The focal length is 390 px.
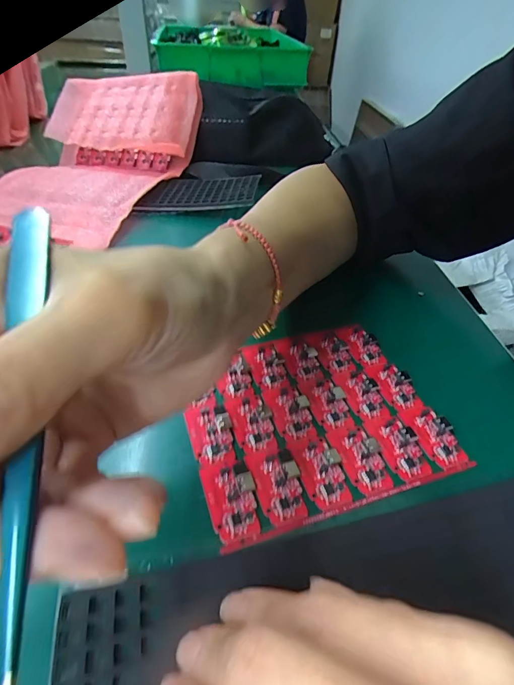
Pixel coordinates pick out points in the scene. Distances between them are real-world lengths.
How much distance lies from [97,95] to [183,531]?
20.68 inches

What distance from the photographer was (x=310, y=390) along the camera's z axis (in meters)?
0.225

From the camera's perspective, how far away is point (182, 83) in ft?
1.495

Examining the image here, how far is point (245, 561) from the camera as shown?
0.510 ft

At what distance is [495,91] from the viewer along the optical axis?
0.211m

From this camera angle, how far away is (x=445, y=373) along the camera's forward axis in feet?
0.989

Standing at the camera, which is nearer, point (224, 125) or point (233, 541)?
point (233, 541)

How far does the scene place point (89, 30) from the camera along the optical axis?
922mm

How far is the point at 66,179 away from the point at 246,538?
0.406 m

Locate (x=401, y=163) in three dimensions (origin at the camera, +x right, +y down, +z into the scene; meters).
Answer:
(0.095, -0.118, 0.255)

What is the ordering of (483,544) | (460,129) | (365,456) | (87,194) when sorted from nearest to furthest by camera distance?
(483,544)
(365,456)
(460,129)
(87,194)

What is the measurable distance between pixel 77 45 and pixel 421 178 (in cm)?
118.8

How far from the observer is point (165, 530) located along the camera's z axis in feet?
0.544

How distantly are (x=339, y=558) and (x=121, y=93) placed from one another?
54.2cm

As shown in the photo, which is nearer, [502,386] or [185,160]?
[502,386]

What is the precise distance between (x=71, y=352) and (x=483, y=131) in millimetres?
239

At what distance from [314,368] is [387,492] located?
0.083 metres

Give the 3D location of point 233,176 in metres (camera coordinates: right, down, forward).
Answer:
(-0.026, -0.187, 0.436)

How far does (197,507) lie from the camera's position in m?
0.173

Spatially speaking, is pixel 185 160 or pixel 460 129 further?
pixel 185 160

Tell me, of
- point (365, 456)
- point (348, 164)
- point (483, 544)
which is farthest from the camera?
point (348, 164)

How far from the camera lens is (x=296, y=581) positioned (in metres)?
0.149

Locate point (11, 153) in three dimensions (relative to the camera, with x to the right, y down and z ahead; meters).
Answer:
(-0.344, -0.265, 0.544)
